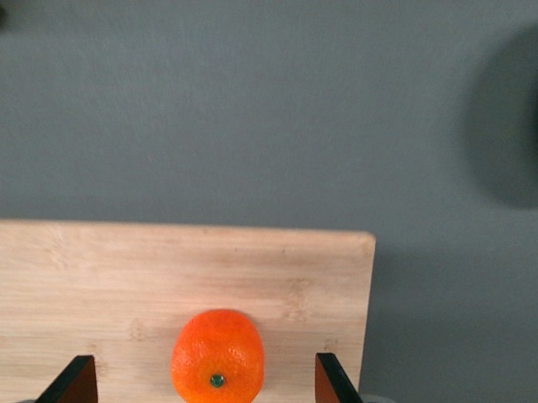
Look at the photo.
<question>For alignment with the wooden cutting board at (64, 281), what lateral step should the arm take?</question>
<answer>Roughly 11.8cm left.</answer>
<question>What's the along-axis gap between the gripper tips and the orange at (217, 360)?</question>
<answer>Looks like 8.1cm.</answer>
<question>Moving forward 5.8cm along where it's aimed, does the hand stay short of the wooden cutting board at (64, 281)? True or false?</question>
<answer>True.</answer>
<question>Is the orange at (217, 360) within 4cm of the gripper's line of approach? True or false?</question>
<answer>True.</answer>
